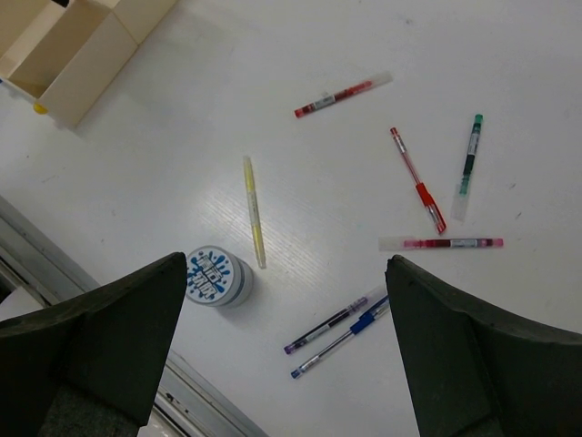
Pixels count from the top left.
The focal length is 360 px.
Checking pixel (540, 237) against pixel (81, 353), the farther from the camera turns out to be pixel (540, 237).
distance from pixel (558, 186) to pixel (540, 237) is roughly 0.07 metres
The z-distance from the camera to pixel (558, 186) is 0.42 metres.
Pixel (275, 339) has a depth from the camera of 0.42 metres.
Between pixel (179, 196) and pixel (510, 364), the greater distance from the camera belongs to pixel (179, 196).
